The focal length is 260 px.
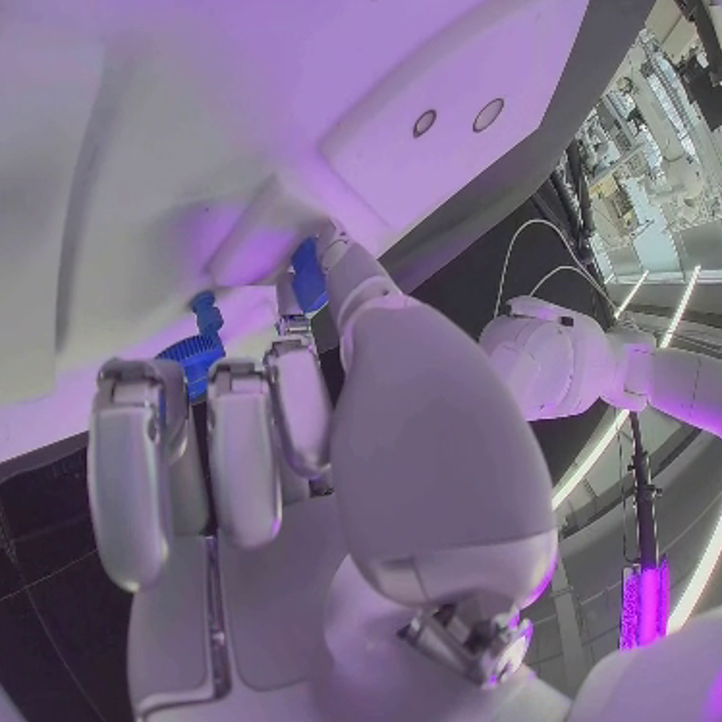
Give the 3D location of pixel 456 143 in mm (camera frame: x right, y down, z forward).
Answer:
(55, -98, 121)

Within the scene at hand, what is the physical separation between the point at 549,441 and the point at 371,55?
4.475ft

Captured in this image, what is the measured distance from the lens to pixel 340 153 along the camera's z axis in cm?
8.6

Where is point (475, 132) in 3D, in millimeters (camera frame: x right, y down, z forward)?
(68, -105, 119)

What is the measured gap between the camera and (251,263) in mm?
113

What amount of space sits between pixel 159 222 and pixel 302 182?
5.7 cm

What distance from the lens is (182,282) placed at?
98 mm

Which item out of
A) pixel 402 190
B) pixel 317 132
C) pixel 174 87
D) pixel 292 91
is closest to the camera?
pixel 174 87

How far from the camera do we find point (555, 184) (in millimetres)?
555

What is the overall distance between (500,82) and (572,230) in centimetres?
70.0

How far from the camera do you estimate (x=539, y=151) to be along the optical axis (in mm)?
237

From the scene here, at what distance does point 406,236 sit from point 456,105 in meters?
0.149

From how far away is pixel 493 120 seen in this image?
115 millimetres

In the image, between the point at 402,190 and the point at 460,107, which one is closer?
the point at 460,107

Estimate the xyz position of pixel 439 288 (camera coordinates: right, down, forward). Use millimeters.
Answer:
(202, -148, 641)

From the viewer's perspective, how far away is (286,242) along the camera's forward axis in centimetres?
11.8

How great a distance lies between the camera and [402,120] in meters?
0.085

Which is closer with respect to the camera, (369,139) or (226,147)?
(226,147)

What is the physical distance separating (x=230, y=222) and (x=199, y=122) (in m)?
0.043

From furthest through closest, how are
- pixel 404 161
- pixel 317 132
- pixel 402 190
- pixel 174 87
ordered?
pixel 402 190 > pixel 404 161 > pixel 317 132 > pixel 174 87

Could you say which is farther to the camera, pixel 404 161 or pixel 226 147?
pixel 404 161

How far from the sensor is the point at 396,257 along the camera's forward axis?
0.930ft

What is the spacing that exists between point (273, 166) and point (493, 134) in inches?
5.74
